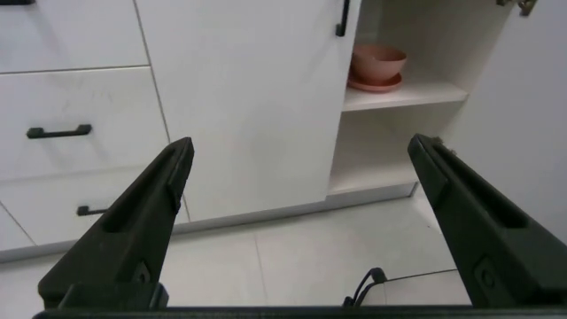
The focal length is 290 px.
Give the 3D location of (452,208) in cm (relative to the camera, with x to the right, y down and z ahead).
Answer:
(5.8, 1.5, 10.0)

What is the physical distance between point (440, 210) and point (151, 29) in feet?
1.776

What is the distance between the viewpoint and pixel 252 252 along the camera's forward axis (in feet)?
2.766

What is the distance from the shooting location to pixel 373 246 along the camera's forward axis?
2.892 ft

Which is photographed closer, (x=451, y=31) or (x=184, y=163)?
(x=184, y=163)

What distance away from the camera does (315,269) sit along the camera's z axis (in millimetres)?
813

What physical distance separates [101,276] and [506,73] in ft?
2.861

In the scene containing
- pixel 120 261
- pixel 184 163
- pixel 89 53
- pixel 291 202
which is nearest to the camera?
pixel 120 261

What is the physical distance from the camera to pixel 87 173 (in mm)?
632

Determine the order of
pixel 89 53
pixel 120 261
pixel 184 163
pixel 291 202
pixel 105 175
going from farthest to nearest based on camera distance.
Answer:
pixel 291 202 > pixel 105 175 > pixel 89 53 > pixel 184 163 > pixel 120 261

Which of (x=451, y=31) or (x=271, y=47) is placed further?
(x=451, y=31)

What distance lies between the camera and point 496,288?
3.04 inches

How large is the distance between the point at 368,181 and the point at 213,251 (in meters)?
0.518

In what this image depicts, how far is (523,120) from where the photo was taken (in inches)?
26.56

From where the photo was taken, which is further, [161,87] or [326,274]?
[326,274]

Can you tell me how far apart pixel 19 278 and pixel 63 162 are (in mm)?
412

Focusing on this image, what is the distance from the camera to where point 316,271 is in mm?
811

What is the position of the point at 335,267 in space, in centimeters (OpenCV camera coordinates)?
(14.5, 29.0, 82.3)

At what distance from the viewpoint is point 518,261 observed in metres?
0.070

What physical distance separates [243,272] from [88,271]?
0.781 m

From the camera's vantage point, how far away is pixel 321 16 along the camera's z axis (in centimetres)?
54.7

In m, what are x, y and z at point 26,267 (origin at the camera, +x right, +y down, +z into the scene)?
(-0.697, 0.277, 0.784)

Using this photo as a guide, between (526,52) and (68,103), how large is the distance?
95.0 centimetres
